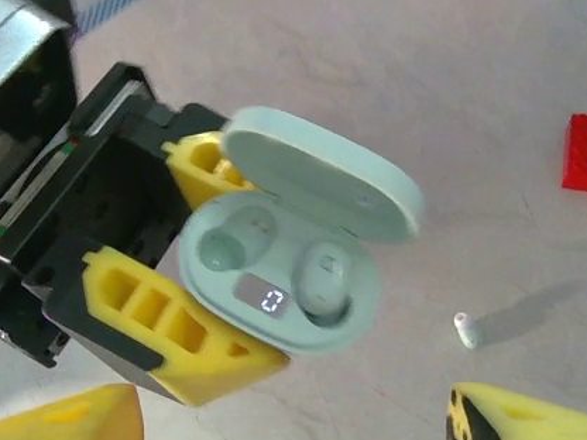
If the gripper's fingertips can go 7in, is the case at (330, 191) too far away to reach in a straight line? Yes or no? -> No
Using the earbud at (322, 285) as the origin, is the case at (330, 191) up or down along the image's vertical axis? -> up
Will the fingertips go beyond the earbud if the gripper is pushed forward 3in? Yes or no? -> Yes
